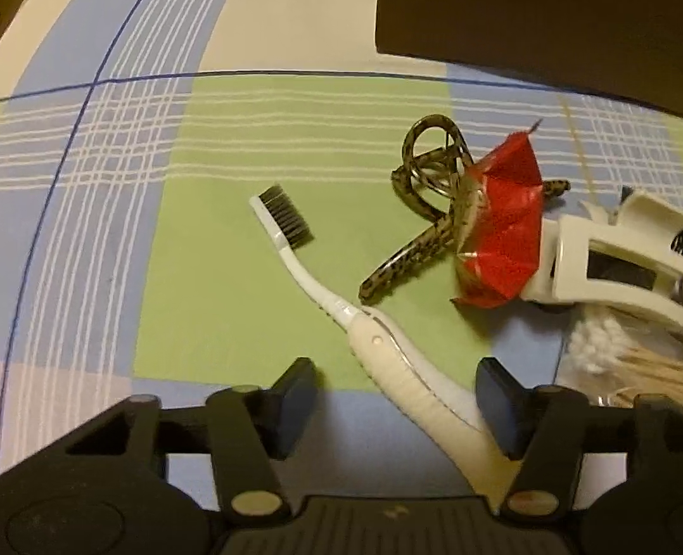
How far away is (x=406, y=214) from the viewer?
211mm

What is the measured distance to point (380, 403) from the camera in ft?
0.578

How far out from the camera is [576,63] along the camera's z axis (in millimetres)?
228

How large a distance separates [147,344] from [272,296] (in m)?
0.058

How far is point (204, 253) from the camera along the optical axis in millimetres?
204

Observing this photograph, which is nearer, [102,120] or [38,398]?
[38,398]

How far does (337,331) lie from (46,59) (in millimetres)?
286

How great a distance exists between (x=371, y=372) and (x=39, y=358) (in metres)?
0.151

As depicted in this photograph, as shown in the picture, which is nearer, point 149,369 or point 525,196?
point 525,196

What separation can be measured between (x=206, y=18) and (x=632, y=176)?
28.2 centimetres

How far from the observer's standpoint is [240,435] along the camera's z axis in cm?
8.5

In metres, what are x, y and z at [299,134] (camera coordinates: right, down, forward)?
(-0.022, -0.072, 0.231)

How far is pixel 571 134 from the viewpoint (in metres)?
0.232

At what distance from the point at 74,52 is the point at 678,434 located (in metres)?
0.371

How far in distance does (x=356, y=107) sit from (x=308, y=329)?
4.81 inches

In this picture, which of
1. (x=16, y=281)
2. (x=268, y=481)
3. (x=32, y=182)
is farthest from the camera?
(x=32, y=182)

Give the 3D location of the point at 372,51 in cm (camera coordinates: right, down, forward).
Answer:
(1.6, -13.3, 25.6)

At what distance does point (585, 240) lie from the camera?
150 mm

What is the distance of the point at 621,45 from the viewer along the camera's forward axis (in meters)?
0.206

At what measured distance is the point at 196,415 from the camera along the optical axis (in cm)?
9.7

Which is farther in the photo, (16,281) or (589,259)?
(16,281)

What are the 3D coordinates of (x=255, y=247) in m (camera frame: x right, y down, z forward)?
(-0.038, -0.013, 0.205)

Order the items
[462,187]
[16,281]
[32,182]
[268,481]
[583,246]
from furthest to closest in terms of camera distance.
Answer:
[32,182], [16,281], [462,187], [583,246], [268,481]
